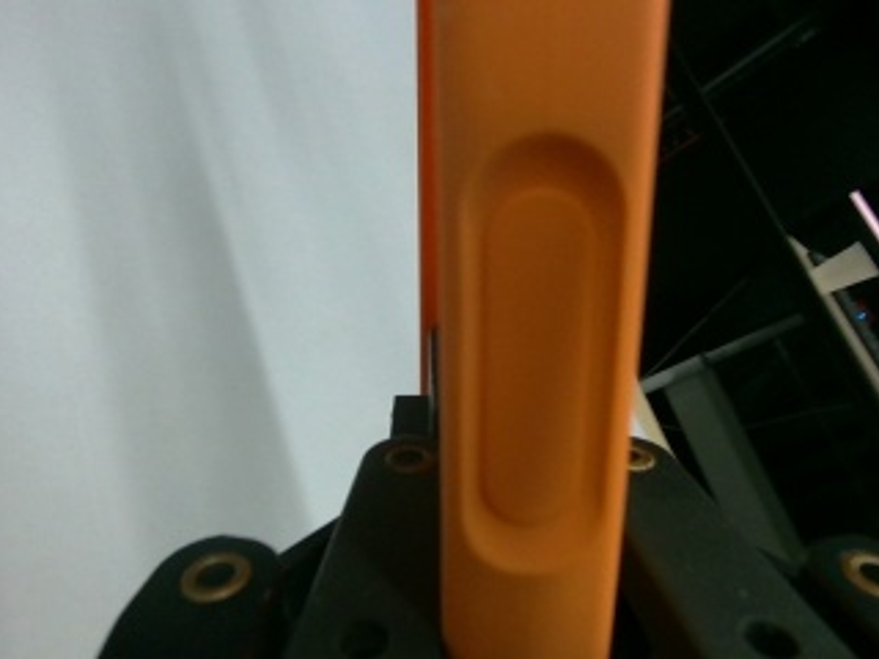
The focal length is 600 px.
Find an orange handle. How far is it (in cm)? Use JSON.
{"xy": [539, 67], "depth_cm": 3.6}
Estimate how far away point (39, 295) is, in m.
0.176
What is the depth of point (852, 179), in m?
1.366
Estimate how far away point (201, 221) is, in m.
0.235
